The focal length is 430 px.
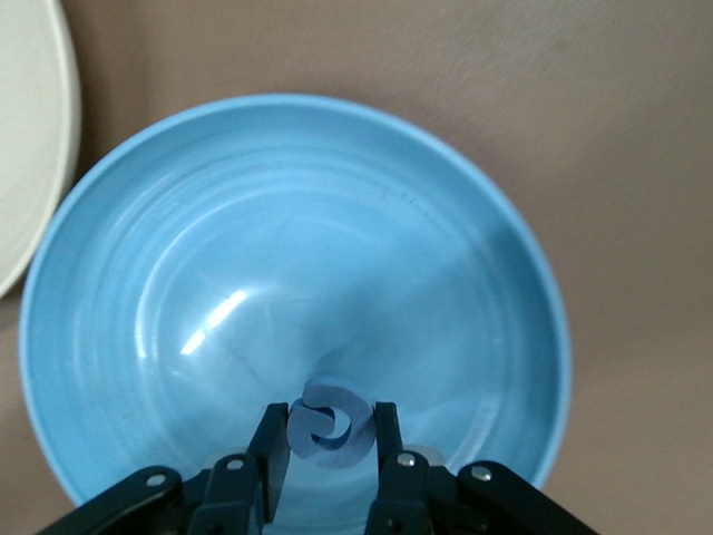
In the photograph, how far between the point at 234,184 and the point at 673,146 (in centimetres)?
16.3

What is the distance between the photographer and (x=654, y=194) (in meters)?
0.160

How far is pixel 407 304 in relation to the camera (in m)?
0.168

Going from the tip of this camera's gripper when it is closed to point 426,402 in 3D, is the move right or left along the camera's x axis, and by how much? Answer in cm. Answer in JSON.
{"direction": "right", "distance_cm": 3.8}

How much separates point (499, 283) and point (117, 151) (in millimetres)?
139

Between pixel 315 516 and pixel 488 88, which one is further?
pixel 315 516

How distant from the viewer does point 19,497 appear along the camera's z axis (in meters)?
0.202

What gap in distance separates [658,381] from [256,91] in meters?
0.196

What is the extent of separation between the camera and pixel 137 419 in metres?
0.183

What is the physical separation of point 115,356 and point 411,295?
12.4 cm

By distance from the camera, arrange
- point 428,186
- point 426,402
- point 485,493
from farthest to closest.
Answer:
point 426,402
point 428,186
point 485,493

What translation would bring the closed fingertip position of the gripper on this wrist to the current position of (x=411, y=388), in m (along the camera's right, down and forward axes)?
(0.032, -0.012, 0.010)

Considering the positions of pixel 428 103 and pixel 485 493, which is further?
pixel 428 103

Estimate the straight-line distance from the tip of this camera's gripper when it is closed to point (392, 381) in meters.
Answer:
0.030

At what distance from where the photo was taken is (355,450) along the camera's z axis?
0.504ft

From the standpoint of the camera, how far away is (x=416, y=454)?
118 mm

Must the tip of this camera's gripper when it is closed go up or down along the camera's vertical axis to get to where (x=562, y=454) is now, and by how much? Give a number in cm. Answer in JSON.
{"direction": "down", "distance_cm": 1.9}

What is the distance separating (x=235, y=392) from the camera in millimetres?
179

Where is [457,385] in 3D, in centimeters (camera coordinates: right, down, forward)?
(3.9, 4.6, 17.1)

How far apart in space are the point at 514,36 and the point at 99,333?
0.640 ft

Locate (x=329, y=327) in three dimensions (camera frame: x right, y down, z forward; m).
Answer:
(-0.012, 0.023, 0.172)

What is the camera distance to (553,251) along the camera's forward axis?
0.166 m

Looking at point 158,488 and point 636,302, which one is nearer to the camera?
point 158,488

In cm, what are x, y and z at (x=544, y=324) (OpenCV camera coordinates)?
(6.4, 1.9, 14.8)

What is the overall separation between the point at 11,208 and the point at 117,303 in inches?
2.25

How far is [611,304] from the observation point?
169 mm

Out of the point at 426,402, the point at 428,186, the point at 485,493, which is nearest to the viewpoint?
the point at 485,493
